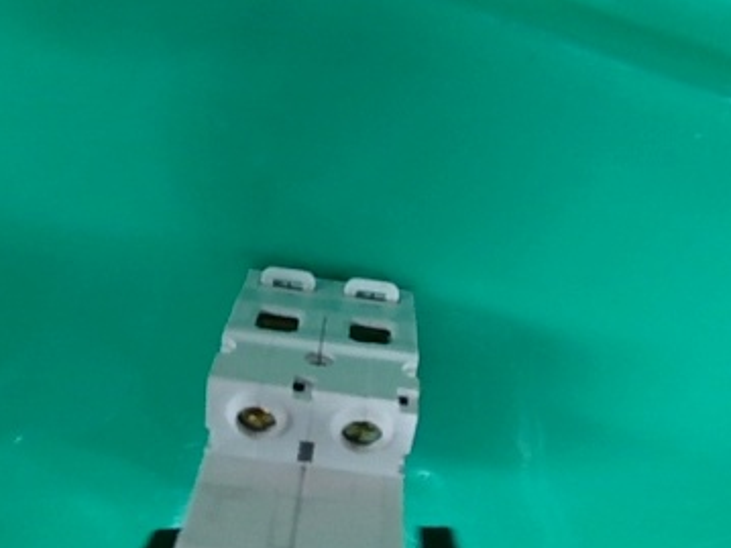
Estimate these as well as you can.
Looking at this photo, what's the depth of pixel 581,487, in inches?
7.6
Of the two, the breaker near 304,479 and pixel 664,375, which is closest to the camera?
breaker near 304,479
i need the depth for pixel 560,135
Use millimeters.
151
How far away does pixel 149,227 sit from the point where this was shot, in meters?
0.166
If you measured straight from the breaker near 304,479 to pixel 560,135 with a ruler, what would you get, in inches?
3.1
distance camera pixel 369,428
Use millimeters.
136
